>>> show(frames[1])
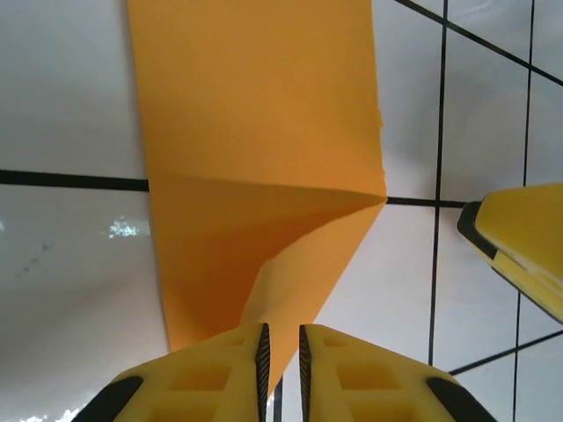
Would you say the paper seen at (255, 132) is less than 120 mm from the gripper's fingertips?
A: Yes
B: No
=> A
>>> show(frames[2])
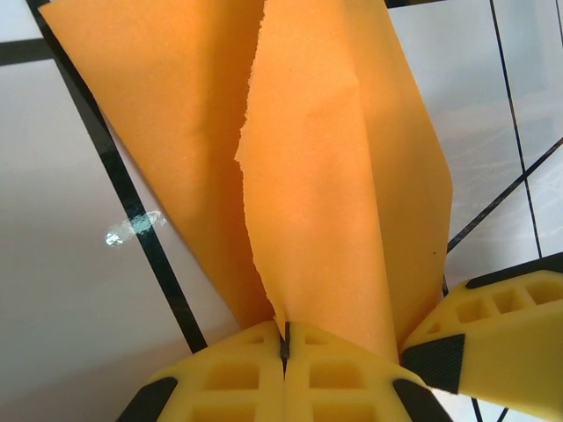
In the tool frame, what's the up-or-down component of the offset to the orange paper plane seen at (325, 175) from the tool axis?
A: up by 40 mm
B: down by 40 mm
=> A
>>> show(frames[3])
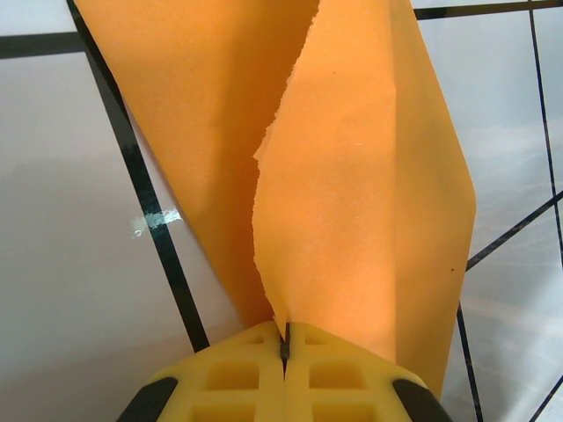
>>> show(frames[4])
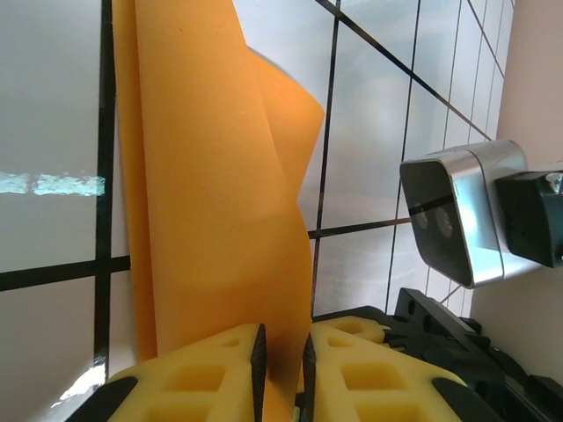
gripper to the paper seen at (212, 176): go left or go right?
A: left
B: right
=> A
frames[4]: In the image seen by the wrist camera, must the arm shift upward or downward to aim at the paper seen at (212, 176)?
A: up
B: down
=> A
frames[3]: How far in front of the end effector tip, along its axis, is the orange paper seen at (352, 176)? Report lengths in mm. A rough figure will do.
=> 23 mm
